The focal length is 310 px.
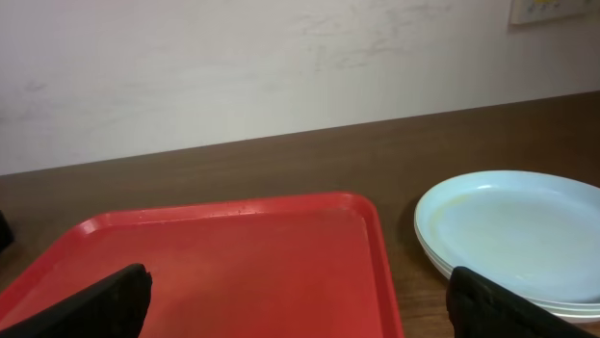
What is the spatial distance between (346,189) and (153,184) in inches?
13.14

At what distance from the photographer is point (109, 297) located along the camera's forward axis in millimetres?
75

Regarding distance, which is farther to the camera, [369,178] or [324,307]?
[369,178]

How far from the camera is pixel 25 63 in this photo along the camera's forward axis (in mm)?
572

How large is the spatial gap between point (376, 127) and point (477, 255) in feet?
1.114

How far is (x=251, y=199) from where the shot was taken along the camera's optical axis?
16.14 inches

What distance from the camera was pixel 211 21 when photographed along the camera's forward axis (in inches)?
20.89

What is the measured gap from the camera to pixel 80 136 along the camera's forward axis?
2.124 feet

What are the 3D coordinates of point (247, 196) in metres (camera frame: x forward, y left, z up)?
(0.456, 0.076, -0.041)

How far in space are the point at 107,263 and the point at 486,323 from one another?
41.2cm

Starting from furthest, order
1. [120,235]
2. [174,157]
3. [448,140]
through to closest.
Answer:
1. [174,157]
2. [448,140]
3. [120,235]

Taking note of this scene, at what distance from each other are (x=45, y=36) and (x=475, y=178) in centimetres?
73.1

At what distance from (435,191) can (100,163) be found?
659 mm

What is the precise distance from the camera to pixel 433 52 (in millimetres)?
550

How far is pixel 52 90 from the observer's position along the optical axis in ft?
1.962

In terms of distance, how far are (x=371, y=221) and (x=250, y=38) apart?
1.259 feet

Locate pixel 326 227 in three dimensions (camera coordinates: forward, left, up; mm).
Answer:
(365, -30, -68)

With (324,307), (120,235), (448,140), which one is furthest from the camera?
(448,140)

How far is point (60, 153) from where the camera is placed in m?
0.670

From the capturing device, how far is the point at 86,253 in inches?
15.56

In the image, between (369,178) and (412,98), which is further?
(412,98)

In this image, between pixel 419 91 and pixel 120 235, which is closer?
pixel 120 235

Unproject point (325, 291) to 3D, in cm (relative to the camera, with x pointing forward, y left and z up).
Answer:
(28.8, -2.3, -11.3)
